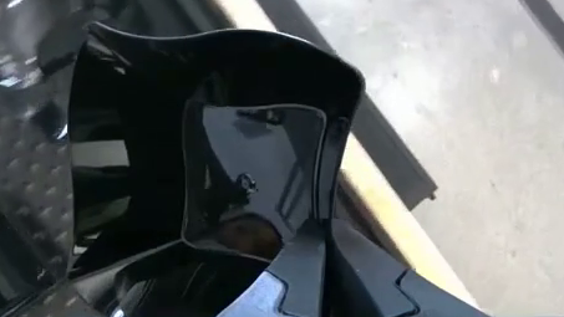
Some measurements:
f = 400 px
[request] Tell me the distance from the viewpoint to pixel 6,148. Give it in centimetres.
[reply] approximately 22.5 cm
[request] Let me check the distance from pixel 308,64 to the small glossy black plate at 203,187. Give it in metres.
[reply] approximately 0.061 m
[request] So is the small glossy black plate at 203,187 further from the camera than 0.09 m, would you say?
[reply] yes
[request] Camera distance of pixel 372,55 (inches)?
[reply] approximately 44.8 in
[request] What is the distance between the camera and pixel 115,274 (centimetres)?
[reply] approximately 13.9 cm
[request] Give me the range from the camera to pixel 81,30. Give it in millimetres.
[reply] approximately 228 mm
